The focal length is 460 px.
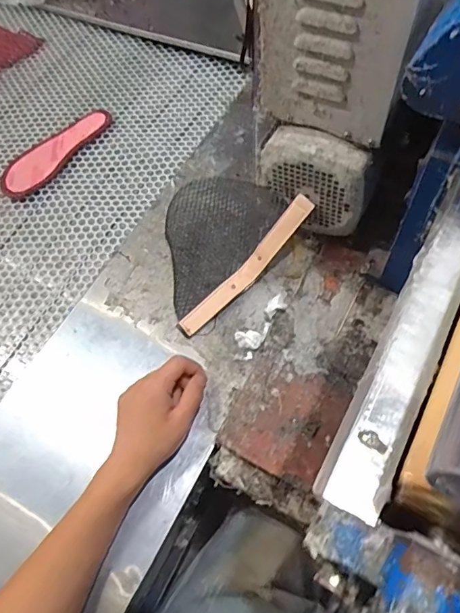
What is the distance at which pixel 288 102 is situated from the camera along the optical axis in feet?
1.611

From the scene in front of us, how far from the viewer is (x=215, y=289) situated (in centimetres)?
59.6

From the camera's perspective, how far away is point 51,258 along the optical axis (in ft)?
2.230

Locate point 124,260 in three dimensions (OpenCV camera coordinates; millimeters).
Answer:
(-144, -63, 629)

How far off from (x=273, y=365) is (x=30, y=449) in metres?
0.290

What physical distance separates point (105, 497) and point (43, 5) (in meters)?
0.961

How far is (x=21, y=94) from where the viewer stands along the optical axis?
0.821 metres

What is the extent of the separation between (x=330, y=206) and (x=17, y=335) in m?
0.446

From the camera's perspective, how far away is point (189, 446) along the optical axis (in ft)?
1.693

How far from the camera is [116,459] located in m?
0.465

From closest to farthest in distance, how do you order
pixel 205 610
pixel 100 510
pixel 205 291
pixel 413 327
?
pixel 413 327
pixel 100 510
pixel 205 610
pixel 205 291

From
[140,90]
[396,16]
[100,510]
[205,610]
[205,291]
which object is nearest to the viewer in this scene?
[396,16]

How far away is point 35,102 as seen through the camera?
80.7cm

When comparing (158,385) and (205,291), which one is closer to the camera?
(158,385)

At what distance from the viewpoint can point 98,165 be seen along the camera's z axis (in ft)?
2.491

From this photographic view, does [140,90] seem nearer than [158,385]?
No

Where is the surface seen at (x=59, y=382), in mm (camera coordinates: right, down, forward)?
(-204, 91, 559)

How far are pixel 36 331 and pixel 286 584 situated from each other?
432 millimetres

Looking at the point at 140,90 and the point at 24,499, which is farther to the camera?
the point at 140,90

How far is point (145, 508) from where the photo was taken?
0.493m

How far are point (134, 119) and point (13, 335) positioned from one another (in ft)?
1.399

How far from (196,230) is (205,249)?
0.030 meters

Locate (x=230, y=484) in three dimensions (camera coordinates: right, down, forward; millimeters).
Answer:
(0, 184, 490)
